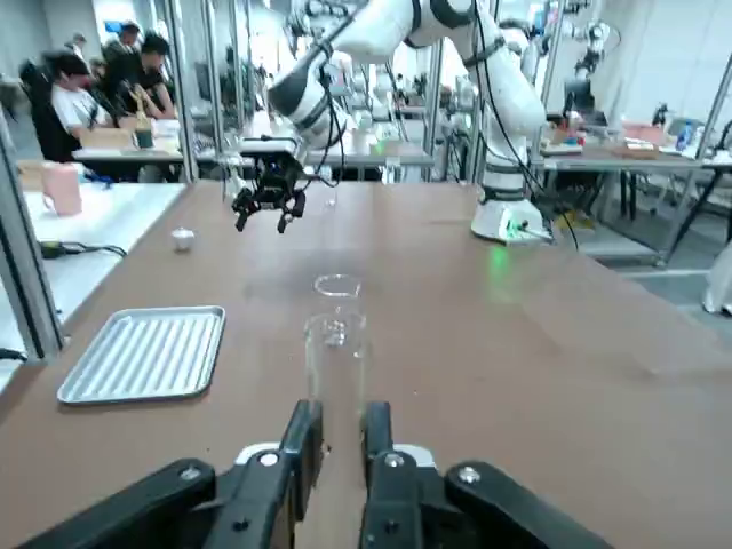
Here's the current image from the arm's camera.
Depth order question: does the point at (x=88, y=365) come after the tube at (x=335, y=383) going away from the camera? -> yes
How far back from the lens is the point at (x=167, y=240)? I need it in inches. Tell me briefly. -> The z-distance from the camera to the point at (x=167, y=240) is 46 inches.
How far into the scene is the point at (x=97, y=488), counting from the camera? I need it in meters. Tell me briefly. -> From where the picture was taken, the point at (x=97, y=488) is about 0.48 meters away.
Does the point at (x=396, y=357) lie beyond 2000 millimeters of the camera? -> no
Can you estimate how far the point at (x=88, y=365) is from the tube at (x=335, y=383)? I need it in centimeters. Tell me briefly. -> The distance from the tube at (x=335, y=383) to the point at (x=88, y=365) is 68 centimeters.
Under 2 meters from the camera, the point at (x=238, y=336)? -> yes
